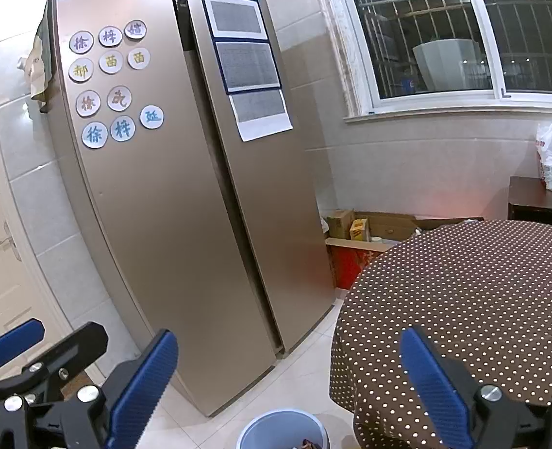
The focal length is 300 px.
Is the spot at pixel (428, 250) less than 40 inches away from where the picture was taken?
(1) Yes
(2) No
1
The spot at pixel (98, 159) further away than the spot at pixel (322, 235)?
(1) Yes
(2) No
2
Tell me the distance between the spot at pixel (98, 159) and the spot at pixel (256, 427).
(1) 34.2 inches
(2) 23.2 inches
1
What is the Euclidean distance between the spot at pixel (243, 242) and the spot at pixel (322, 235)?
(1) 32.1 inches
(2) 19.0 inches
2
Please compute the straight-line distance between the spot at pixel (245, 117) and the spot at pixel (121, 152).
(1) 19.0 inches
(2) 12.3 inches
1
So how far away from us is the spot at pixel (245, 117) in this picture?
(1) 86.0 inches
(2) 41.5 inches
2
